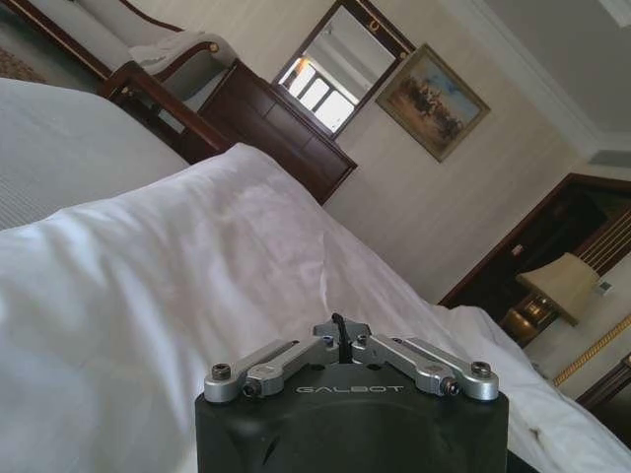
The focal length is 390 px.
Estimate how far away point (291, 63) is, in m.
3.152
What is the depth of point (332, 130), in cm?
330.6
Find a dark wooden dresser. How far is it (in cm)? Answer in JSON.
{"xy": [244, 107], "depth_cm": 284.0}
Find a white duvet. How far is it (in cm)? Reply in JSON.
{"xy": [141, 288], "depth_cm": 30.7}
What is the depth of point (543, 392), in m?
1.035
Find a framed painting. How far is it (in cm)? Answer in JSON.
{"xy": [428, 99], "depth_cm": 330.6}
